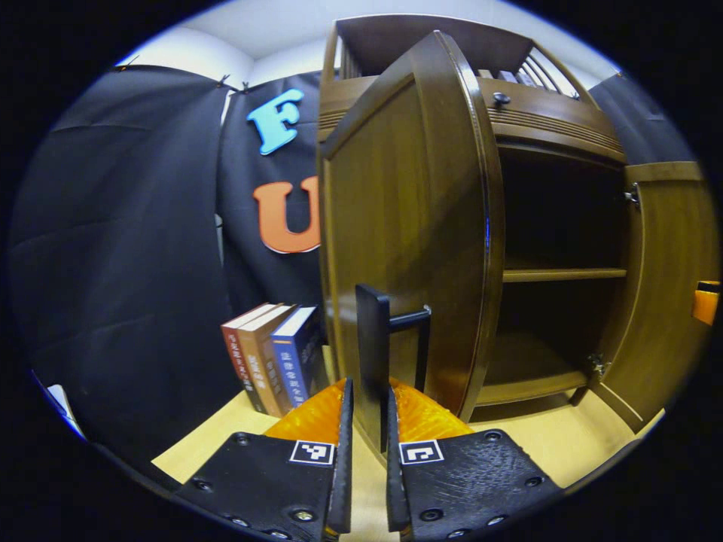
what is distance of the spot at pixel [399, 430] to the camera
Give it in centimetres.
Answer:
about 7.9 centimetres
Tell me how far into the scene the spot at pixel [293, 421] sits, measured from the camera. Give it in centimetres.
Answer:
about 8.6 centimetres
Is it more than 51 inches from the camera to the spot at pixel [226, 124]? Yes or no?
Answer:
no
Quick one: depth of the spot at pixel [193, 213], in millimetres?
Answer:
about 623 millimetres
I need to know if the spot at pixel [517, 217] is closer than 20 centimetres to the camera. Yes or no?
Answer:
no
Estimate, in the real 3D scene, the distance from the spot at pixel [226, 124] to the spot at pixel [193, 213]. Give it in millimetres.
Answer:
about 436 millimetres
